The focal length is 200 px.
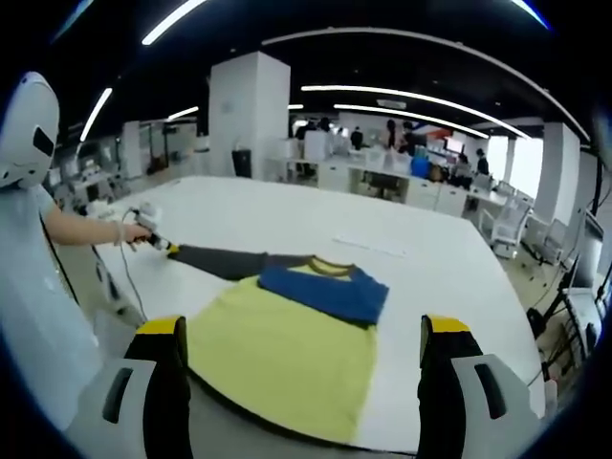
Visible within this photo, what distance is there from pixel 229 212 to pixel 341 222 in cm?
51.1

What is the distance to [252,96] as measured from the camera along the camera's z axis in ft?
8.11

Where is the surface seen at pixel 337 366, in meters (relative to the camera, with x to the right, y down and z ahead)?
(0.060, 0.236, 0.289)

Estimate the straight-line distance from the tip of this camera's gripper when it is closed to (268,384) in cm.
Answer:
24.0

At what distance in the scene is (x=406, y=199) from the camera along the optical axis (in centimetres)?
221.4

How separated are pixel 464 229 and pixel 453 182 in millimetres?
1697

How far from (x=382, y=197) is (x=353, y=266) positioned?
2997mm

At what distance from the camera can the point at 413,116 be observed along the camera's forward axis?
16.202ft

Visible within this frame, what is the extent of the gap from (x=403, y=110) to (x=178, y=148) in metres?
7.02

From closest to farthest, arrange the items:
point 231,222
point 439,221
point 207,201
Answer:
point 231,222 < point 439,221 < point 207,201

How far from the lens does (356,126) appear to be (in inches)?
229.54

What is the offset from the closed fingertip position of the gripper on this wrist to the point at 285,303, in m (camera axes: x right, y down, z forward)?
(-0.048, 0.108, 0.301)

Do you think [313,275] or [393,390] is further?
[313,275]

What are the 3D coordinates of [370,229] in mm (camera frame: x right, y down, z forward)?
(274, 0, 785)

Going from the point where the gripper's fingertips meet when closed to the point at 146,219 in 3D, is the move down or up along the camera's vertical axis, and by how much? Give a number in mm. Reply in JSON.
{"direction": "up", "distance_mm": 85}

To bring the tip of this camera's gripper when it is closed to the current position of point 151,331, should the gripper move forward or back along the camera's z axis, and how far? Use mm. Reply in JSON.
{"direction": "back", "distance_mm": 53}

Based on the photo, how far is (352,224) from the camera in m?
0.82

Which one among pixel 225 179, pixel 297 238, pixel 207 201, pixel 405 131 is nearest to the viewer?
pixel 297 238

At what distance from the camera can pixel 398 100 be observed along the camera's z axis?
4682 mm

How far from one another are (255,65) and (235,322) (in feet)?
10.82

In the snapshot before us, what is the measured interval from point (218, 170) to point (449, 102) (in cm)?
543.9

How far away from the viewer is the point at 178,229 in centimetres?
73.6

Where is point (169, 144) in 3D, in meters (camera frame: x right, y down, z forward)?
(-3.924, -2.526, 4.695)

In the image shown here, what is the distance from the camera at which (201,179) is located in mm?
1595

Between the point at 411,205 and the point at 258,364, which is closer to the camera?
the point at 258,364

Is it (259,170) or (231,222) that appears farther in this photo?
(259,170)

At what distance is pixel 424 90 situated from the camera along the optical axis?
330.5 cm
